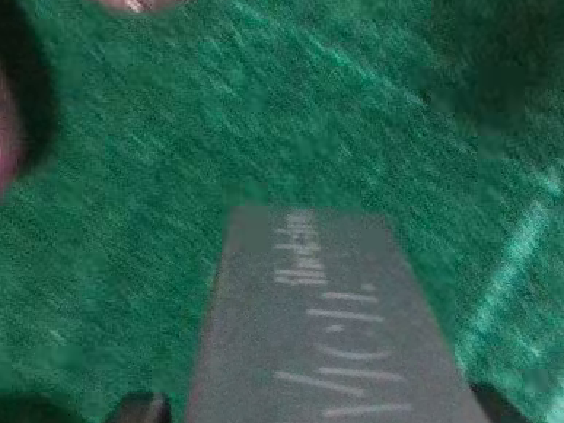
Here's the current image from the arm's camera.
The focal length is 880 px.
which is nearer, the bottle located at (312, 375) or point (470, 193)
bottle located at (312, 375)
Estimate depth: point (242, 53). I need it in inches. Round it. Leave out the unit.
12
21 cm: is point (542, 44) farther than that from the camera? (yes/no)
yes
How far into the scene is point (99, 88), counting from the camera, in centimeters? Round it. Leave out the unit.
32
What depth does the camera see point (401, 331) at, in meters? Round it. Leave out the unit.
0.10
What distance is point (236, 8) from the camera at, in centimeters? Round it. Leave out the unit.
31
